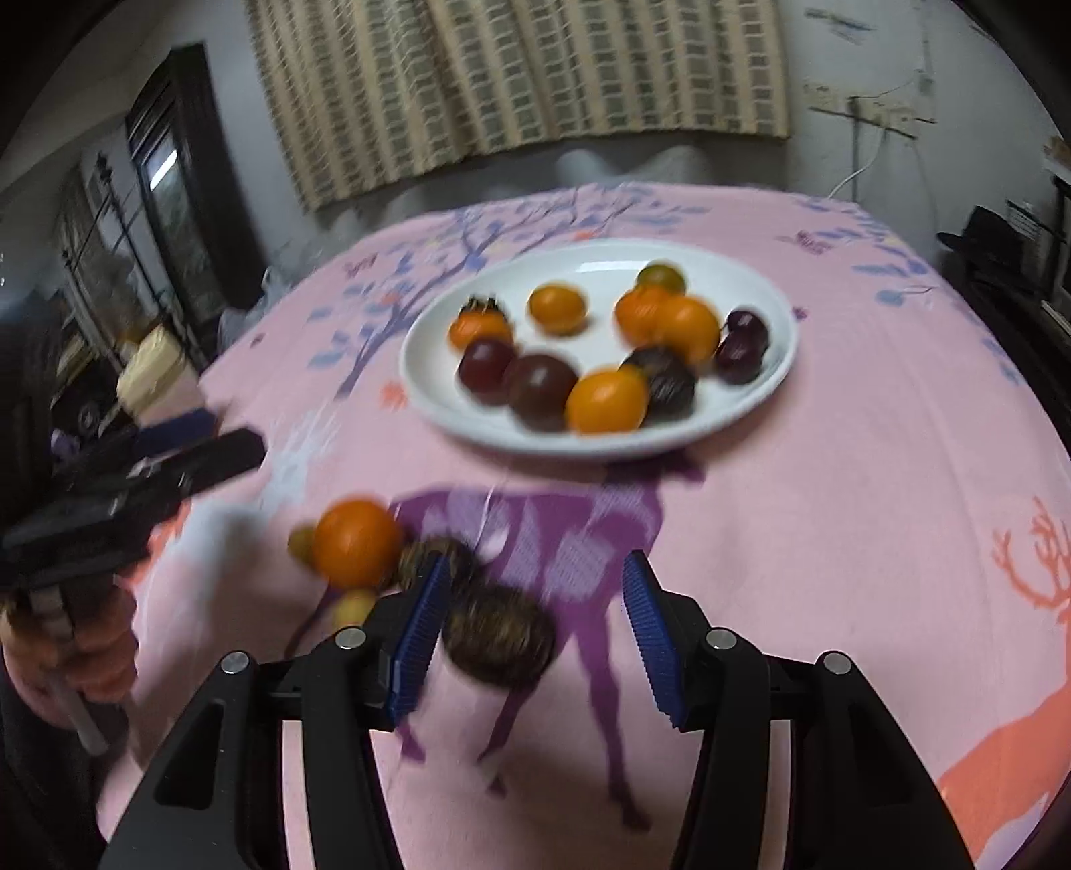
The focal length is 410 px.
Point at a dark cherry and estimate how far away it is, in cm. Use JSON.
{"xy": [541, 382], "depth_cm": 19.2}
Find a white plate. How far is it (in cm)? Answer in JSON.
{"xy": [604, 267], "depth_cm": 32.7}
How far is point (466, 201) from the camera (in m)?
1.011
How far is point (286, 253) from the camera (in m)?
1.260
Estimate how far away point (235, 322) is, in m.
0.998
